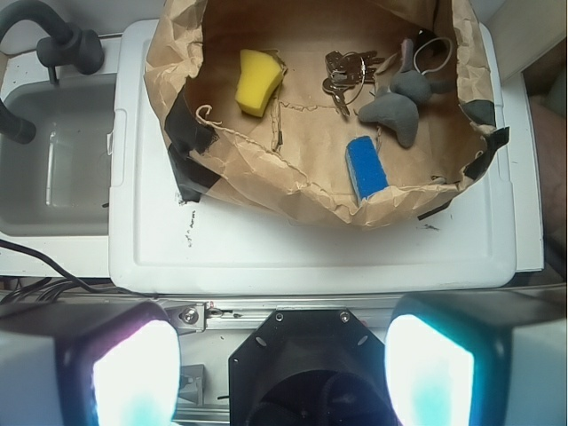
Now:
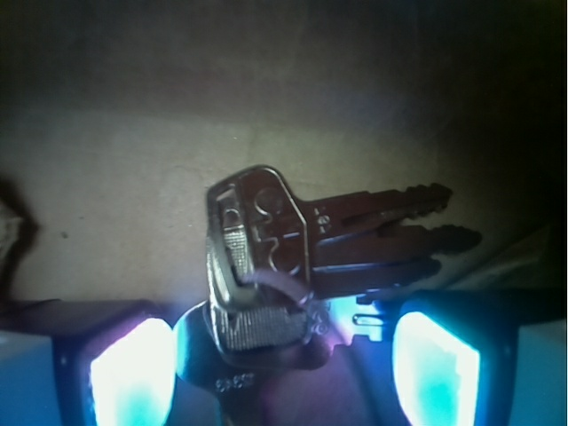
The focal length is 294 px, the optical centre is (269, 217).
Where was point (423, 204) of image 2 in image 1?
[371, 54]
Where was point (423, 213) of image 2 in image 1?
[371, 56]
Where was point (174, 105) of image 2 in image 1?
[313, 40]
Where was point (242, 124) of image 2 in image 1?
[329, 42]
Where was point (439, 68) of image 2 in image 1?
[368, 24]
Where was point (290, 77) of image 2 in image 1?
[338, 30]
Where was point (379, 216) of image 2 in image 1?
[361, 58]
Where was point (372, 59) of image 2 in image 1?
[354, 24]
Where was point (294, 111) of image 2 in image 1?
[339, 38]
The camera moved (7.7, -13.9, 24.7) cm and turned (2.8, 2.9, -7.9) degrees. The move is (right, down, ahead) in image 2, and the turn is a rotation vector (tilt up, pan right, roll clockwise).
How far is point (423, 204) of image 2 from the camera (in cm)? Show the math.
In image 1: (371, 54)
Lens distortion: too large to triangulate
Depth by eye: about 6.8 cm
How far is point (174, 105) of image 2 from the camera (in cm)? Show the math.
In image 1: (313, 40)
Lens distortion: small
With the camera's turn undone = (313, 40) rotated by (-2.8, -2.9, 7.9) degrees = (319, 67)
Disparity in x = 319 - 174 = 145 px
Pixels from centre = 319 - 269 = 50 px
Depth = (focal length * move right - pixels from centre * move ahead) / disparity = (294 * 7.7 - 50 * 24.7) / 145 = (2263.8 - 1235) / 145 = 1028.8 / 145 = 7.1 cm
